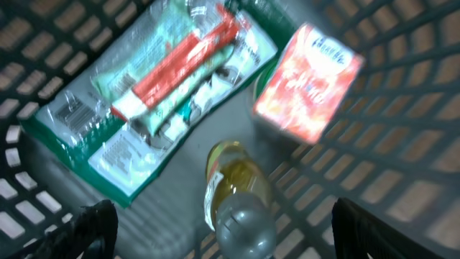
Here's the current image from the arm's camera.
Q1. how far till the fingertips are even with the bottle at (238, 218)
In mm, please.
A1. 16 mm.

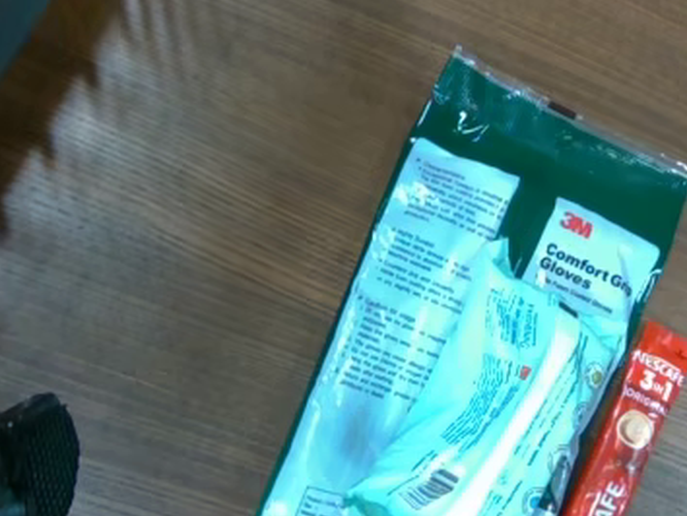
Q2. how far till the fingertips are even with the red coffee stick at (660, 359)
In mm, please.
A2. 169 mm.

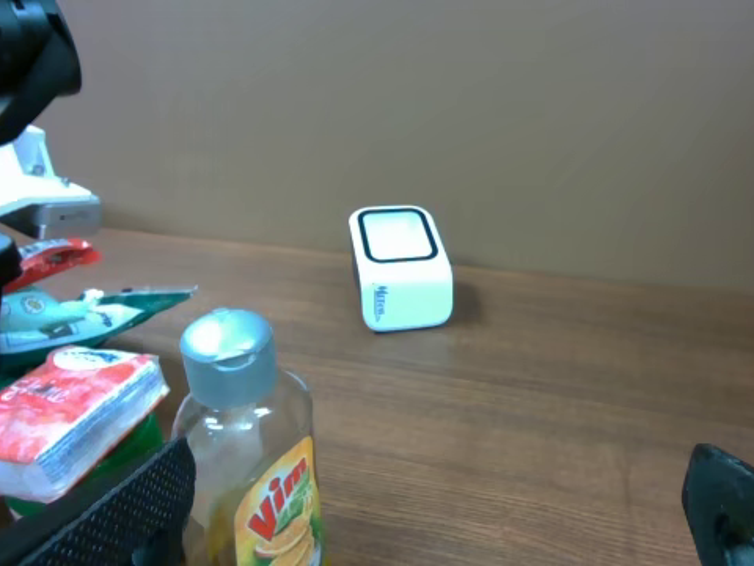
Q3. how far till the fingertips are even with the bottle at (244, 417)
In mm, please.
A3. 76 mm.

